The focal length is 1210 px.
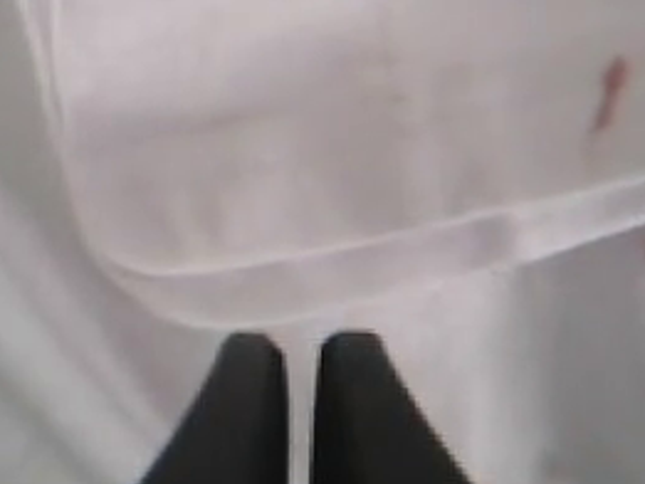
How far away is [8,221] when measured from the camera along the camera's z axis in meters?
0.204

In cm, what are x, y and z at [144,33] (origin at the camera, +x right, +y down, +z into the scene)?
(-2.6, -3.0, 17.6)

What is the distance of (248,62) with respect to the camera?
178mm

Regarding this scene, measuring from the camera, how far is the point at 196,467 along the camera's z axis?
0.301 ft

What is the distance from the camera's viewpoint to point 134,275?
16.7 cm

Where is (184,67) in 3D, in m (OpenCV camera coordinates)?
(-0.020, -0.026, 0.178)

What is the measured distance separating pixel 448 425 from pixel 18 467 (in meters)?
0.079

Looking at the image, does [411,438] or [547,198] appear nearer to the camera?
[411,438]

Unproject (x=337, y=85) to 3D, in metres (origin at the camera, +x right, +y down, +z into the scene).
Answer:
(0.002, -0.023, 0.178)

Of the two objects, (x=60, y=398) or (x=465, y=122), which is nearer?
(x=465, y=122)

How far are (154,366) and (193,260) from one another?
4.1 centimetres

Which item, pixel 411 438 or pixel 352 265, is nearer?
pixel 411 438

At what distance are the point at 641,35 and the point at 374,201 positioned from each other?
43 mm

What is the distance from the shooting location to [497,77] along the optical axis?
0.171 meters

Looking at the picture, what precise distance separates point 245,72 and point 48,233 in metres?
0.048

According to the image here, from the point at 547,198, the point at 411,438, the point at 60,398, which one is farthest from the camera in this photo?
the point at 60,398

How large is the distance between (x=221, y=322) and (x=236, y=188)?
0.020 metres

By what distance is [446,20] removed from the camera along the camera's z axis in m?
0.171

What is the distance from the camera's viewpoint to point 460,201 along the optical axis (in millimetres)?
172

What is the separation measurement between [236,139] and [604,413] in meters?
0.068

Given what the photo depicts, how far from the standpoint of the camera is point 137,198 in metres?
0.174

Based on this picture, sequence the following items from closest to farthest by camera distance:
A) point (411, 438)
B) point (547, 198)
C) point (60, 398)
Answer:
point (411, 438) < point (547, 198) < point (60, 398)

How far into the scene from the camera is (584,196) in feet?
0.550
